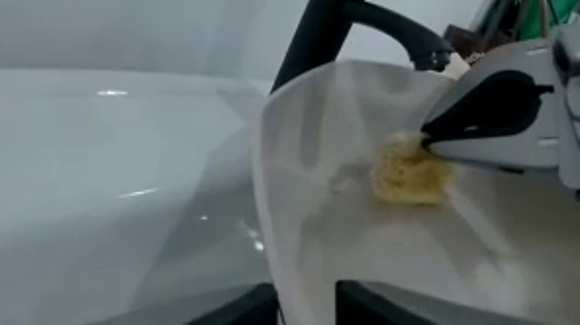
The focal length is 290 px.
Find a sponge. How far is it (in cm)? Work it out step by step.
Pixel: (408, 175)
Edges: (412, 134), (412, 204)
Apparent span = 204 - 134 = 70 px
Real span: about 5.6 cm
Distance from the camera = focal length * real span / apparent span = 290 * 5.6 / 70 = 23.2 cm
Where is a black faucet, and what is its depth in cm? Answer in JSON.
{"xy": [338, 4], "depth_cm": 20.4}
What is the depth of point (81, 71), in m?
0.183
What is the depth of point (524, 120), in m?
0.169
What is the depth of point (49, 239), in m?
0.103
